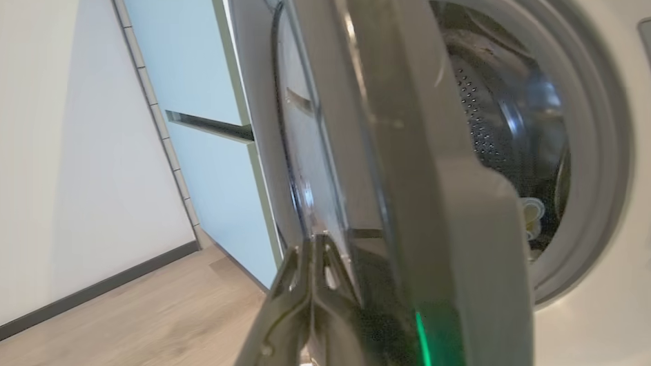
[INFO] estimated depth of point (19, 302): 38 in
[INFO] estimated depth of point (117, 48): 36 in
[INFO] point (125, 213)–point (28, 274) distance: 13 in
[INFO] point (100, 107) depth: 37 in
